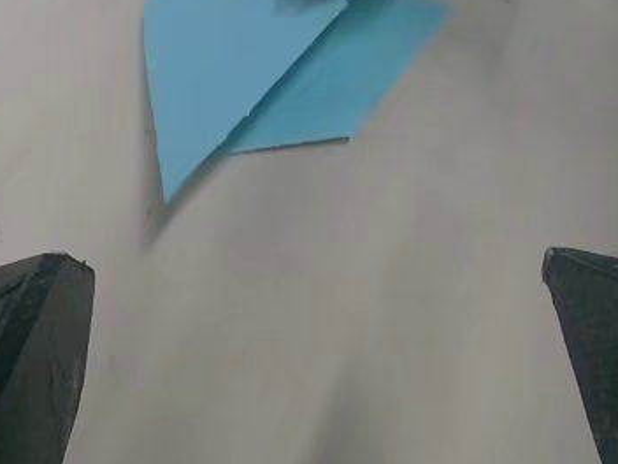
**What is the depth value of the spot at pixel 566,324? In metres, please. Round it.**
Roughly 0.10 metres from the viewpoint.

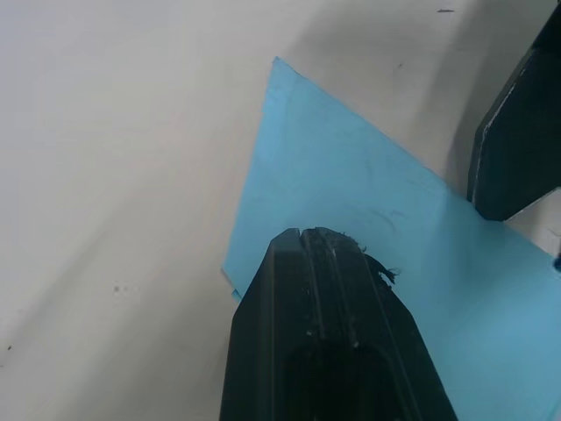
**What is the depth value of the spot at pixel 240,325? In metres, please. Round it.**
Roughly 0.06 metres from the viewpoint.

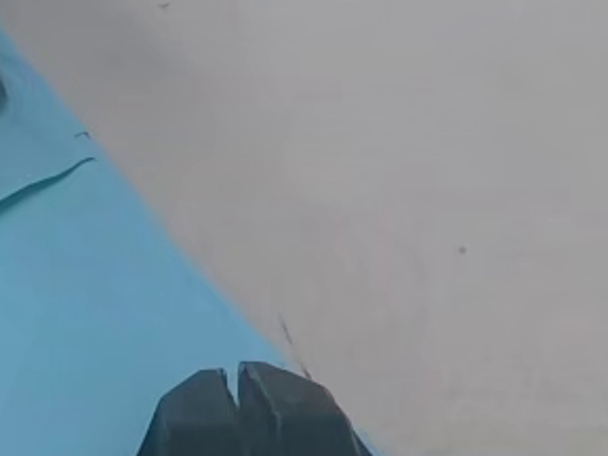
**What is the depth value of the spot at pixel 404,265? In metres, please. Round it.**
Roughly 0.12 metres from the viewpoint.

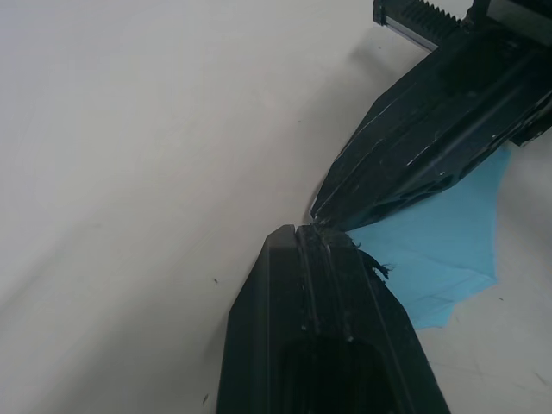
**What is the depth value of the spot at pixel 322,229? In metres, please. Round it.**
Roughly 0.09 metres from the viewpoint.

